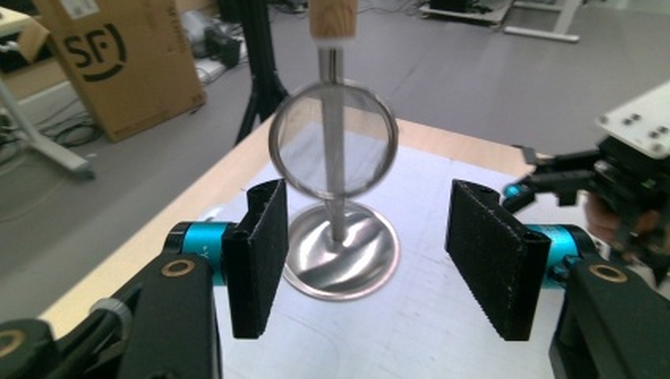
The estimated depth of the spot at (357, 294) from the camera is 36 centimetres.
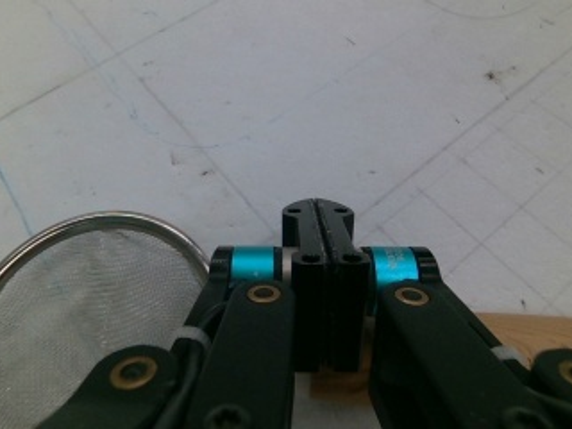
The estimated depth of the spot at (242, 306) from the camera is 6 centimetres.
